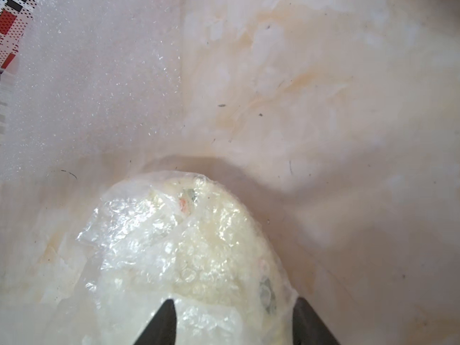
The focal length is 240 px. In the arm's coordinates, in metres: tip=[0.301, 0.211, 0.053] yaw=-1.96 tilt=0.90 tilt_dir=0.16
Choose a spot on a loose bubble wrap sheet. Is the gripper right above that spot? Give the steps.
Loose bubble wrap sheet: at (92, 100)
Where the gripper would land: (268, 301)
Offset right in the image ≈ -0.222 m
Offset up in the image ≈ 0.186 m
Image right, in the arm's axes = (cos(yaw), sin(yaw)) = (cos(-1.96), sin(-1.96)) = (-0.379, -0.925)
Image up, in the arm's axes = (-sin(yaw), cos(yaw)) = (0.925, -0.379)
Move = offset right · image right + offset up · image up = -0.222 · (-0.379, -0.925) + 0.186 · (0.925, -0.379) = (0.256, 0.135) m
Goal = tip + move = (0.301, 0.211) + (0.256, 0.135) = (0.557, 0.346) m
Distance to move = √(0.256² + 0.135²) = 0.289 m
Lined up (within 0.02 m)? 0.289 ≥ 0.02, so no
